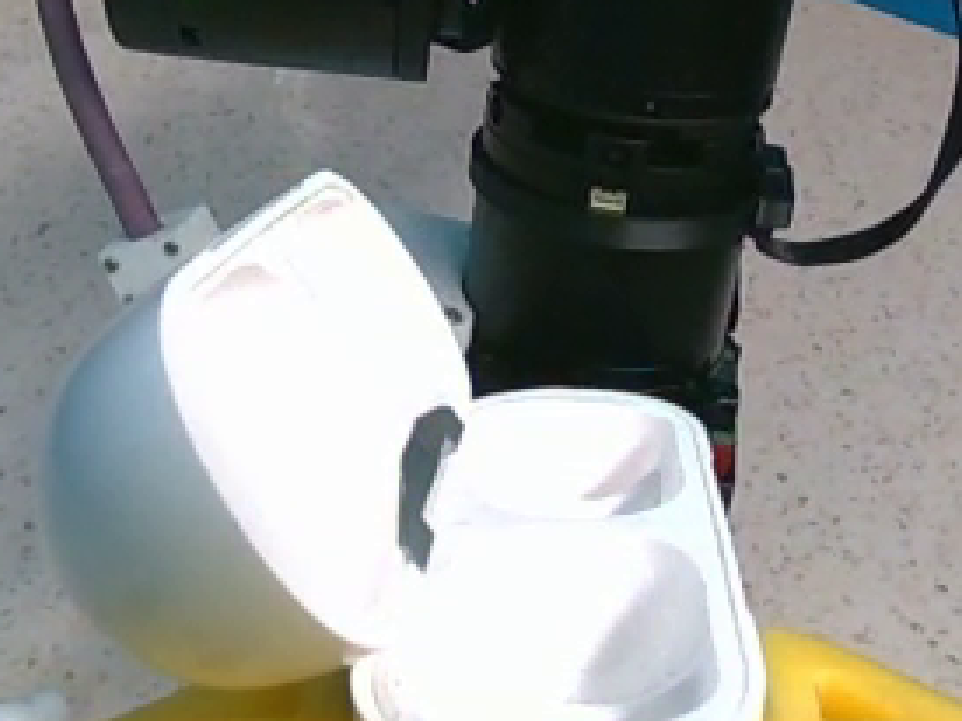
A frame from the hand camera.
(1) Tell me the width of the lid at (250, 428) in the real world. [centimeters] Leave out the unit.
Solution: 2.0
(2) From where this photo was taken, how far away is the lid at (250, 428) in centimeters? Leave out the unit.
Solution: 6.5
